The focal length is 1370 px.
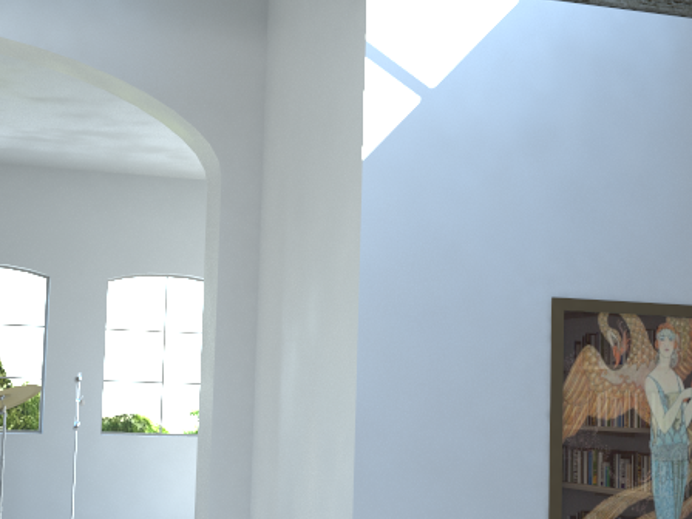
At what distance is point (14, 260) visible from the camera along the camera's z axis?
10281 millimetres

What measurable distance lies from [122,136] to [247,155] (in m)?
3.75

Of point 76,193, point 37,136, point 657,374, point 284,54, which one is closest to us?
point 657,374

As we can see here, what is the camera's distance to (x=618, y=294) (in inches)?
181

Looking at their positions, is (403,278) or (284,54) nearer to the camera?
(403,278)

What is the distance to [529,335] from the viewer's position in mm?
4473

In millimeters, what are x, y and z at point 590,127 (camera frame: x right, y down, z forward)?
(824, -444, 4613)

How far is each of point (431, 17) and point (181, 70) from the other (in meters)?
1.40

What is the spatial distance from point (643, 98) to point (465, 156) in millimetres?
702

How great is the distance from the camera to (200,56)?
553 cm

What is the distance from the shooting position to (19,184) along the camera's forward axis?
33.9 ft

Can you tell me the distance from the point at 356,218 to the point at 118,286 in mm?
6500

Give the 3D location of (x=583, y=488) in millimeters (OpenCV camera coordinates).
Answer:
(775, 750, 4477)

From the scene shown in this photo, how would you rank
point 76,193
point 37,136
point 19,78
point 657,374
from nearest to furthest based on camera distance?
point 657,374, point 19,78, point 37,136, point 76,193

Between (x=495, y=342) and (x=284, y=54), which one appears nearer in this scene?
(x=495, y=342)

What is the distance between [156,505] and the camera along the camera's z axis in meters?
10.4

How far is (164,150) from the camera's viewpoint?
31.4 feet

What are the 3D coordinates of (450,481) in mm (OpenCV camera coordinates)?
(330, 702, 4337)

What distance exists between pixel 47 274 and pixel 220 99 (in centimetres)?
517

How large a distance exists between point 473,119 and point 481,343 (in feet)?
2.40

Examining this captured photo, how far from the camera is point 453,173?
175 inches

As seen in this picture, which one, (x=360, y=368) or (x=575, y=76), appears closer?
(x=360, y=368)

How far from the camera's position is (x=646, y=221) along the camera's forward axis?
4.65 m
